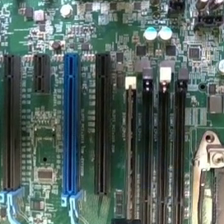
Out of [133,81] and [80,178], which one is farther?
[80,178]

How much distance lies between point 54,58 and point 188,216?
13.5 centimetres

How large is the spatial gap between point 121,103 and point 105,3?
0.219 feet

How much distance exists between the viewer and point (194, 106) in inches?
8.24

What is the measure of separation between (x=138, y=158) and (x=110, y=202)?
0.116 feet

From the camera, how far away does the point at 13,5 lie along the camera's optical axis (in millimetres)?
217

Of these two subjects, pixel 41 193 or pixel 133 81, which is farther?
pixel 41 193

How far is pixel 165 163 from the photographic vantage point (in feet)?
0.69

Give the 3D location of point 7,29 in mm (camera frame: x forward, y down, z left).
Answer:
(218, -57, 71)

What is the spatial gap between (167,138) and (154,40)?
6.3 centimetres

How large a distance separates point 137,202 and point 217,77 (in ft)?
0.31

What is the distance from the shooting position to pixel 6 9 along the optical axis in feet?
0.71

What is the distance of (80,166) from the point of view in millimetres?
217

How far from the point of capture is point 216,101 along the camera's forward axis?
0.20m

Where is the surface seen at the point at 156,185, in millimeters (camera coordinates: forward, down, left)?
(210, 47, -28)

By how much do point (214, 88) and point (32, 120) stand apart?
121 mm

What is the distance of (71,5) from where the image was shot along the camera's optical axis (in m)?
0.21

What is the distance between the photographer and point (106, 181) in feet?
0.69

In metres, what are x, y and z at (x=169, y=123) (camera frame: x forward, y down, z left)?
(0.208, 0.008, -0.037)

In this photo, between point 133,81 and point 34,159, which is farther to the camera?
point 34,159

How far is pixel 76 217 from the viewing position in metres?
0.21
